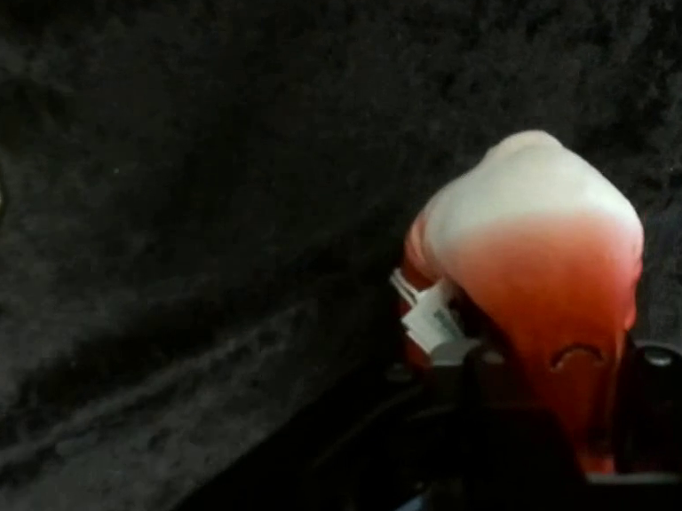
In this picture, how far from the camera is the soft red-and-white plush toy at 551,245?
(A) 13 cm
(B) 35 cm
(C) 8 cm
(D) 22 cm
A
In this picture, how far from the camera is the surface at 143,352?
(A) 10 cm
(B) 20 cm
B
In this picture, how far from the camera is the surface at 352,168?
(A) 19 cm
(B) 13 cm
A
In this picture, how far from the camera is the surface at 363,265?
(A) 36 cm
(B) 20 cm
B
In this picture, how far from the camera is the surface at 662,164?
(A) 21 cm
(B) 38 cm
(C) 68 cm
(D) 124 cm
A
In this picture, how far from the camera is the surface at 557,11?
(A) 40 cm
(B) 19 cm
B
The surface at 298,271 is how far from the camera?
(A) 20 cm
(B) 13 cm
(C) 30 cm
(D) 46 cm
A
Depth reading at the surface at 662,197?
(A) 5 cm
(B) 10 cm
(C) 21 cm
C
